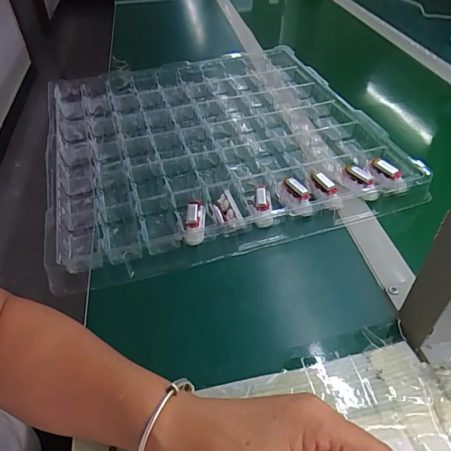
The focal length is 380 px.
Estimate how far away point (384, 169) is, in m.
0.486
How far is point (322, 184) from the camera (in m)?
0.470
